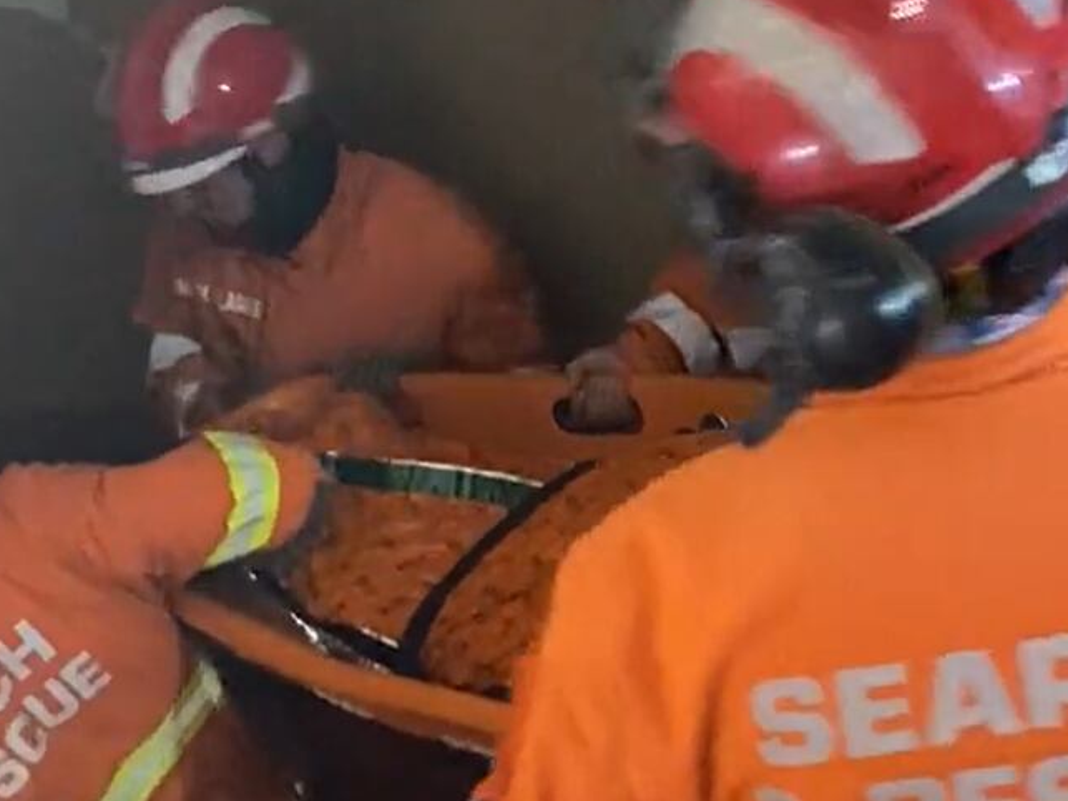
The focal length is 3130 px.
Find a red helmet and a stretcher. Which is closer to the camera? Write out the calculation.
Red helmet: pixel (889, 62), depth ≈ 198.6 cm
Stretcher: pixel (432, 579), depth ≈ 288.2 cm
Comparison: 198.6 < 288.2
Answer: red helmet
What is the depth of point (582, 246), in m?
3.639
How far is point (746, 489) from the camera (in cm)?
204.1
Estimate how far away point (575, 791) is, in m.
2.148
